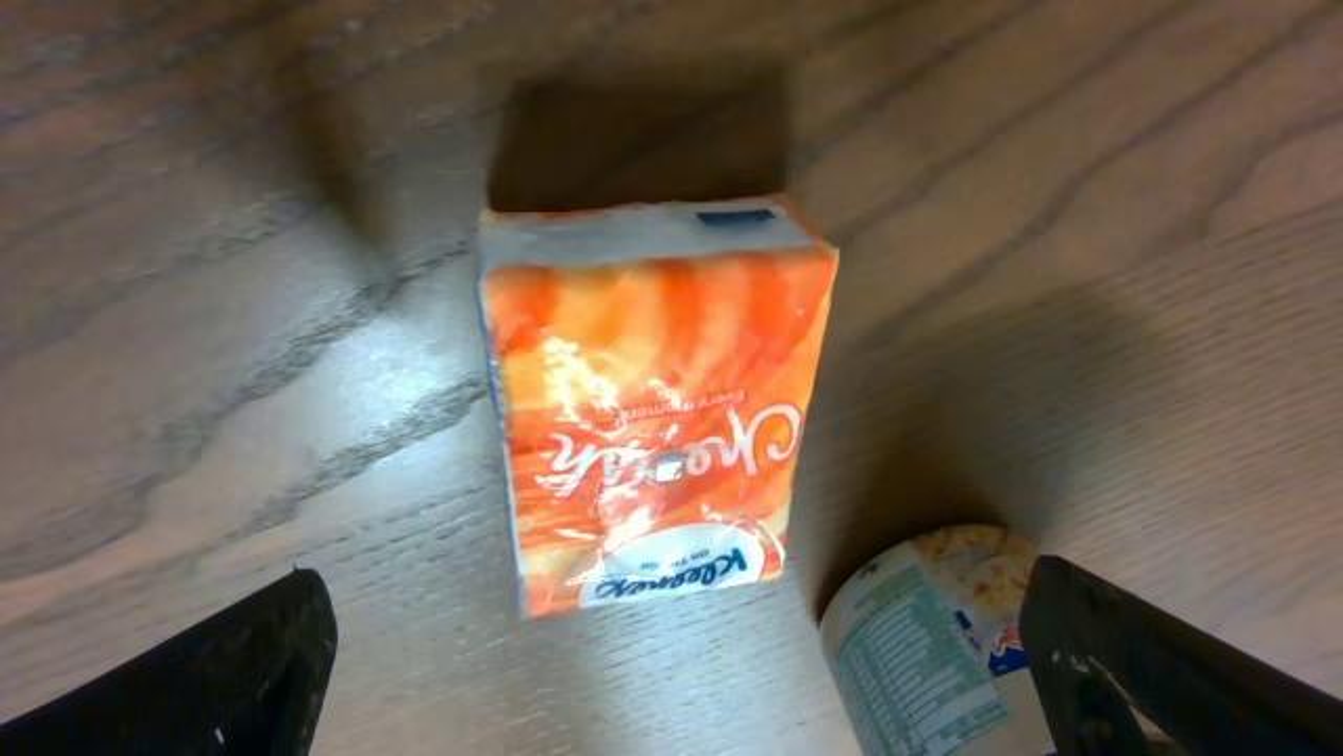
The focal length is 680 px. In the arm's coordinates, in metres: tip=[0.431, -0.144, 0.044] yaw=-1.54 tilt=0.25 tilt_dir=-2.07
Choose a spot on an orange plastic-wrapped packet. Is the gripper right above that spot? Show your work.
Orange plastic-wrapped packet: pixel (655, 303)
Where the gripper would land: (638, 522)
Offset right in the image ≈ 0.003 m
Offset up in the image ≈ 0.039 m
Image right, in the arm's axes = (cos(yaw), sin(yaw)) = (cos(-1.54), sin(-1.54)) = (0.031, -1.000)
Image up, in the arm's axes = (-sin(yaw), cos(yaw)) = (1.000, 0.031)
Move = offset right × image right + offset up × image up = 0.003 × (0.031, -1.000) + 0.039 × (1.000, 0.031) = (0.039, -0.002) m
New position = tip + move = (0.431, -0.144) + (0.039, -0.002) = (0.470, -0.146) m
Distance to move = √(0.039² + (-0.002)²) = 0.039 m
Lined up (within 0.02 m)? 0.039 ≥ 0.02, so no
